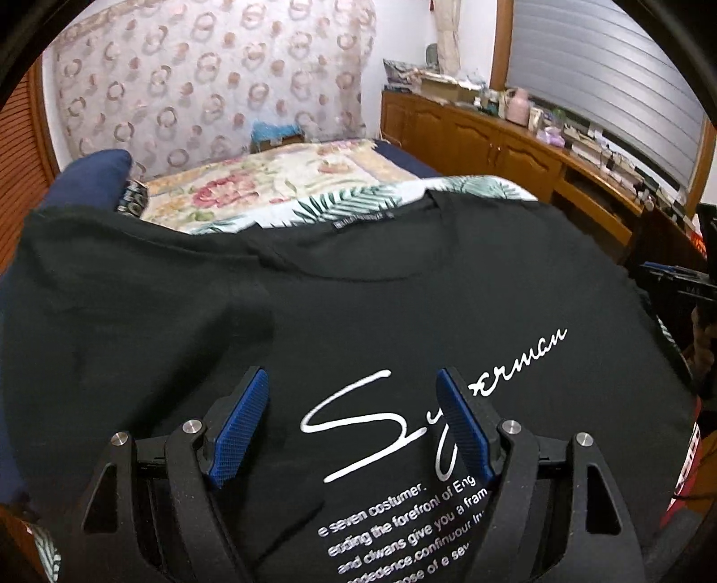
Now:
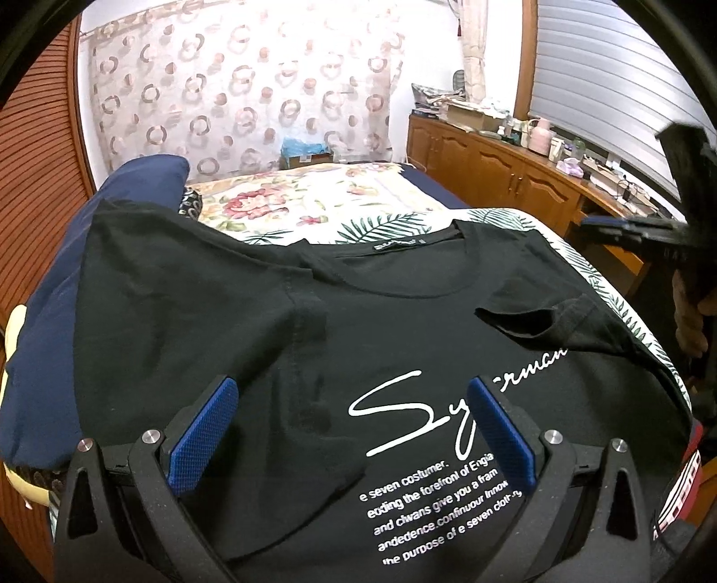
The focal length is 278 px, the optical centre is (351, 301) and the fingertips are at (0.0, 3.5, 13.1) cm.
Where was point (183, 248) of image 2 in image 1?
[112, 249]
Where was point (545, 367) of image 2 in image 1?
[541, 356]
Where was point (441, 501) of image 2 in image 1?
[418, 532]
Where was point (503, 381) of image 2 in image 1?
[493, 378]
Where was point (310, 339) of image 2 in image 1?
[254, 340]
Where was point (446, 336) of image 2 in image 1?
[418, 325]
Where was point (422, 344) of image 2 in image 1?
[390, 338]
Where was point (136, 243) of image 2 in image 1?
[61, 250]
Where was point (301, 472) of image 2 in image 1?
[247, 503]
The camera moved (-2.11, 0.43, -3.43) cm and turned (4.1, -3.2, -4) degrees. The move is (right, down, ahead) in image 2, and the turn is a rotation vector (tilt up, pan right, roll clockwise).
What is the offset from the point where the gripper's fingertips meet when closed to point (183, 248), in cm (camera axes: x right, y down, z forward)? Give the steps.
In image 1: (112, 249)
Lens distortion: too large to triangulate
Estimated depth ≈ 15.7 cm
Right of the camera ≈ -11.2 cm
Down from the camera ≈ -3.5 cm
Offset = (right, down, depth) − fingertips = (-11.2, -3.5, 15.7) − (0.0, 3.5, 13.1) = (-11.2, -7.0, 2.6) cm
Between the fingers? no
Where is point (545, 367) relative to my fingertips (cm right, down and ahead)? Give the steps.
In image 1: (541, 356)
Lens distortion: too large to triangulate
Estimated depth ≈ 18.2 cm
Right of the camera ≈ 15.9 cm
Down from the camera ≈ 5.4 cm
Offset = (right, down, depth) − fingertips = (15.9, 5.4, 18.2) − (0.0, 3.5, 13.1) = (15.9, 1.9, 5.1) cm
Between the fingers? no
